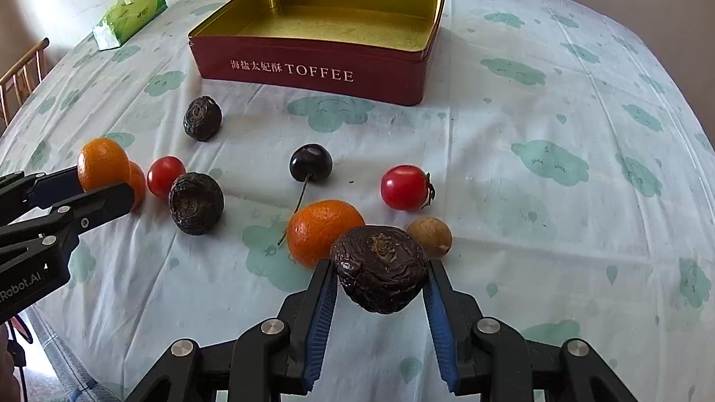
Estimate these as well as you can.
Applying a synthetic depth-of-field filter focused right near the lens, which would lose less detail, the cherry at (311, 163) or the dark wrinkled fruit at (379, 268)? the dark wrinkled fruit
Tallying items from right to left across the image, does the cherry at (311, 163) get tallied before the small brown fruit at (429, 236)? no
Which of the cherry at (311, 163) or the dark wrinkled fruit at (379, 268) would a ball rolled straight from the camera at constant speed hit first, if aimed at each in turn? the dark wrinkled fruit
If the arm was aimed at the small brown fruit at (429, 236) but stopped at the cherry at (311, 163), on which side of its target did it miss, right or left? left
